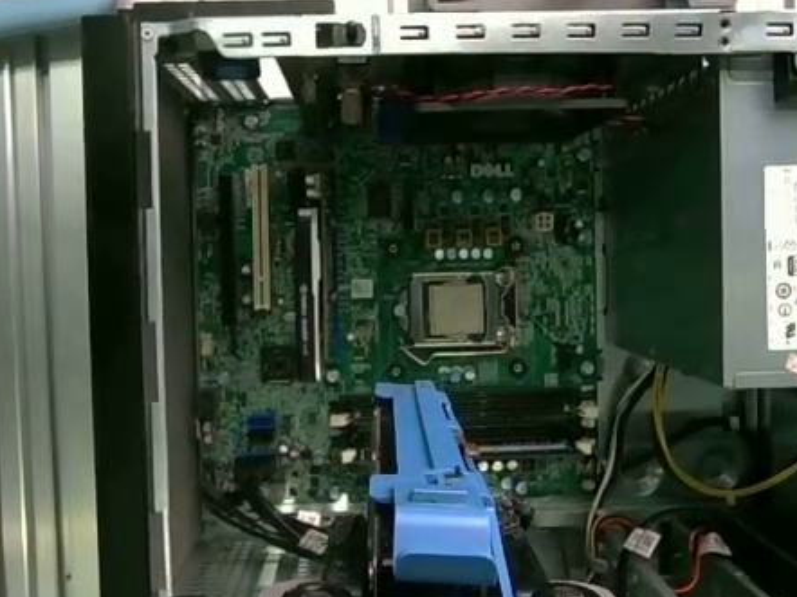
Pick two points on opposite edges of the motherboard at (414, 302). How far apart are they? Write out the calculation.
Physical span ≈ 24.4 cm
Edges: (197, 302), (597, 302)
Apparent span = 597 - 197 = 400 px
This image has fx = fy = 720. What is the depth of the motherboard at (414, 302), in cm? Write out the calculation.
Depth = focal length · physical span / apparent span = 720 · 24.4 / 400 = 43.9 cm
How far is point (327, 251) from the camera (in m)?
0.37
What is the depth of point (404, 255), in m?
0.43
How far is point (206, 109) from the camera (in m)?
0.43
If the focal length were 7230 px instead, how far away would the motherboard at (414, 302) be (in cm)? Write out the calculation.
Depth = focal length · physical span / apparent span = 7230 · 24.4 / 400 = 441.0 cm
